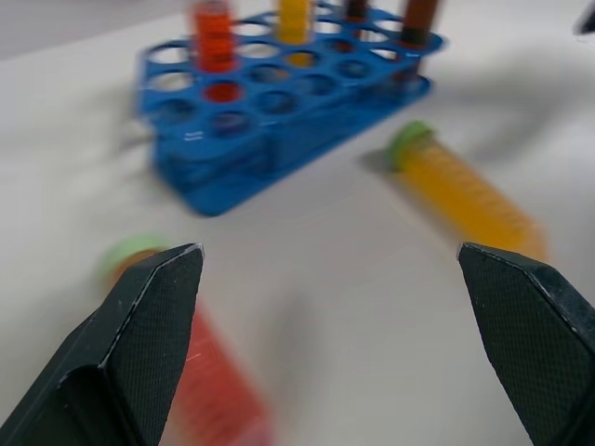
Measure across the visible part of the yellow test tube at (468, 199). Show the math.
Real size ≈ 3.1 cm
Opposite edges: (449, 222), (486, 181)
Size in the image = √((486 - 449)² + (222 - 181)²) = 55 px
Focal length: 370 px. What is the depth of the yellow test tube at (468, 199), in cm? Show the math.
Distance = focal length × real size / size in the image = 370 × 3.1 / 55 = 20.9 cm
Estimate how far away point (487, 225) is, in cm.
19.9
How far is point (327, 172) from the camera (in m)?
0.252
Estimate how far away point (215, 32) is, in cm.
23.0
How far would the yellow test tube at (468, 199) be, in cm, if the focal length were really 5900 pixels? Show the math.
Distance = focal length × real size / size in the image = 5900 × 3.1 / 55 = 332.5 cm
